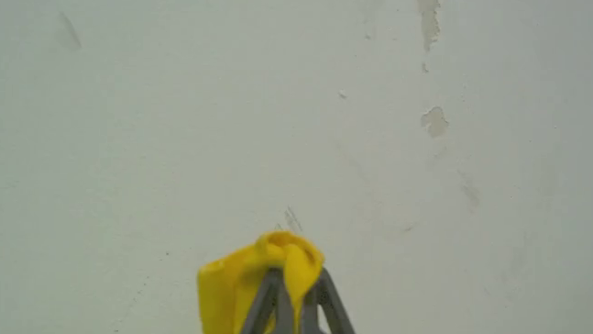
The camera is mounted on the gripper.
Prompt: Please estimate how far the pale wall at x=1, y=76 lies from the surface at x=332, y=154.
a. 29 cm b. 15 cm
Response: b.

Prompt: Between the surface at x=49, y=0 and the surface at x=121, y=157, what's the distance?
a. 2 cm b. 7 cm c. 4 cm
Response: b.

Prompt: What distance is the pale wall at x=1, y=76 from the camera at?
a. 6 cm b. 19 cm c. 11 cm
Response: b.

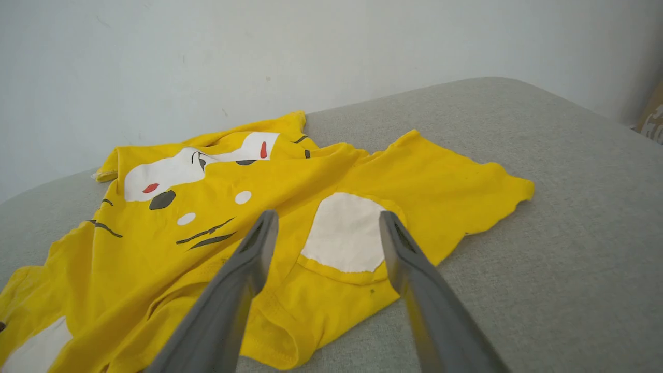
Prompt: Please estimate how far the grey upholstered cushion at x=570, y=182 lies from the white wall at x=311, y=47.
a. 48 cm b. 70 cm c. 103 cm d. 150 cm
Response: a.

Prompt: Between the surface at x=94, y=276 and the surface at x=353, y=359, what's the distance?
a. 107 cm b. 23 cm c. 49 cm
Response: b.

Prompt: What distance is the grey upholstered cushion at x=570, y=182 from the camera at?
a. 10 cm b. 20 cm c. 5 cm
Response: b.

